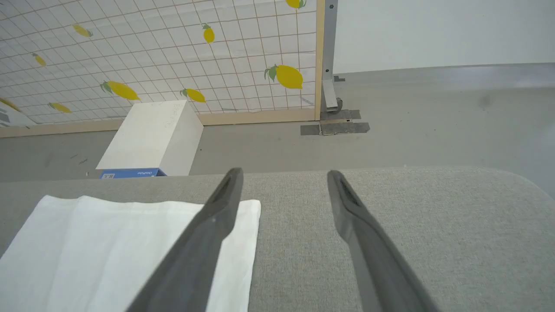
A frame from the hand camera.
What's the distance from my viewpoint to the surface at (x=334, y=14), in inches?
26.2 in

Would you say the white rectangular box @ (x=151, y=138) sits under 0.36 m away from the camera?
nope

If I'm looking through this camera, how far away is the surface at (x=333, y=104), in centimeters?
75.2 cm

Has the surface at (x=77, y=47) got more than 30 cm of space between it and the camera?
yep

